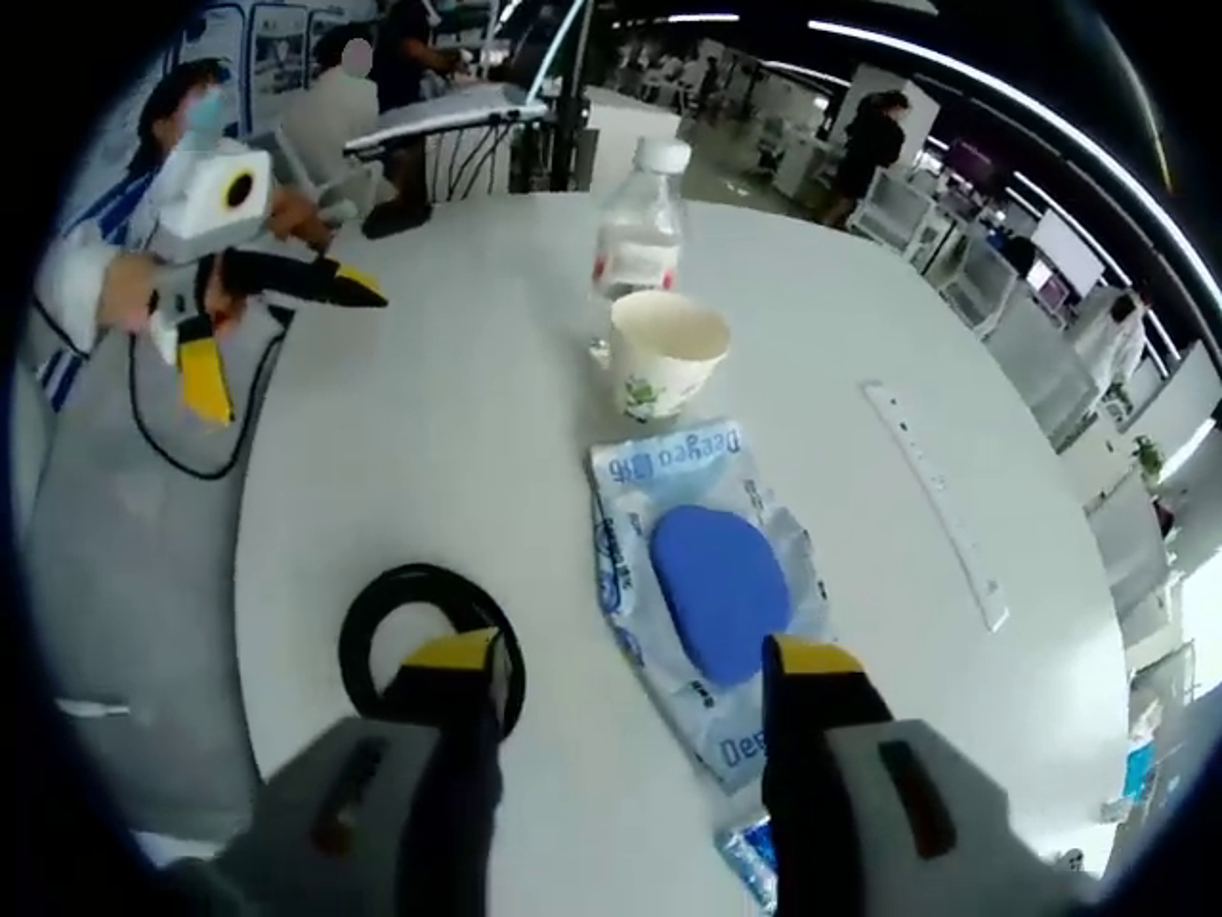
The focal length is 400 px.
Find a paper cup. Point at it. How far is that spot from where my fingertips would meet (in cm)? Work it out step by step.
Where the fingertips would meet: pixel (661, 626), depth ≈ 12.8 cm
Paper cup: pixel (669, 342), depth ≈ 24.3 cm
Forward = object depth - fingertip depth = 24.3 - 12.8 = 11.5 cm
Right of the fingertips ≈ 1.4 cm
Down from the fingertips ≈ -13.1 cm
Distance = sqrt(forward^2 + right^2 + down^2) = sqrt(11.5^2 + 1.4^2 + (-13.1)^2) = 17.5 cm
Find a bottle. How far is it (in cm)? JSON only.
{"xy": [642, 220], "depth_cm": 21.1}
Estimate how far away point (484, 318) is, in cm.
32.2
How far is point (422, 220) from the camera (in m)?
0.41
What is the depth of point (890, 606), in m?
0.24
